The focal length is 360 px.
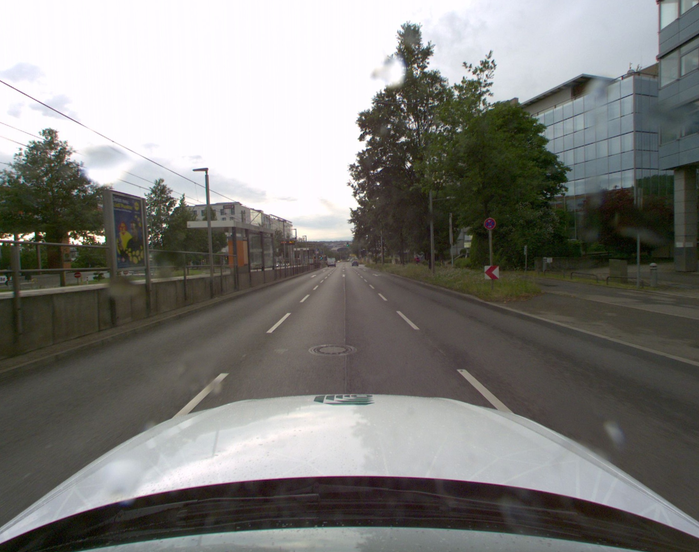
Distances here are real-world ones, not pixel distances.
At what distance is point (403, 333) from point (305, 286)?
14.8 m

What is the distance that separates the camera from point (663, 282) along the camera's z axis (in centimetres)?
1756

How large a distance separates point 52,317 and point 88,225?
28612 mm

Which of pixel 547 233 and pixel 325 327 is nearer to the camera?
pixel 325 327

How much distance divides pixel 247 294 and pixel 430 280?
34.8 ft

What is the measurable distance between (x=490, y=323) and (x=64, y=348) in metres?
8.73

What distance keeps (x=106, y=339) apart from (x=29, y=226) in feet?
106

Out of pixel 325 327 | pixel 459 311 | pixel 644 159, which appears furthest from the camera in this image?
pixel 644 159

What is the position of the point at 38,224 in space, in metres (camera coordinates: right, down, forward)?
(-24.32, -4.02, 26.96)

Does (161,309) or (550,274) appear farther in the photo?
(550,274)

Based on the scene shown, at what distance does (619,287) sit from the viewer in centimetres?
1514

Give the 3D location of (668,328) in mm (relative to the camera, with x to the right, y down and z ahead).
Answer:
(6510, 1038, 7605)

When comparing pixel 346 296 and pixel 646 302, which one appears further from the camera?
pixel 346 296

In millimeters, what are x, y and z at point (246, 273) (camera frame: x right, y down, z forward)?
(-5655, -143, 19341)

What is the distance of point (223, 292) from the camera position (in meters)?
15.6

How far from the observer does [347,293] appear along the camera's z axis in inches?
679

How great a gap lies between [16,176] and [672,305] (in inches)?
1604

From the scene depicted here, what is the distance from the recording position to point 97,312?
7615 mm

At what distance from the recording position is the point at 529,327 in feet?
26.3

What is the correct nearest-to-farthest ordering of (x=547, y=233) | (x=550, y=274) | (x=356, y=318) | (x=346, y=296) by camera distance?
(x=356, y=318) < (x=346, y=296) < (x=550, y=274) < (x=547, y=233)

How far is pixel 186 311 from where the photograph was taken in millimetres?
10545

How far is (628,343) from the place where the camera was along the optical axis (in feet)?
21.0

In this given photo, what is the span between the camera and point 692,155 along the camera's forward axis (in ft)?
66.3
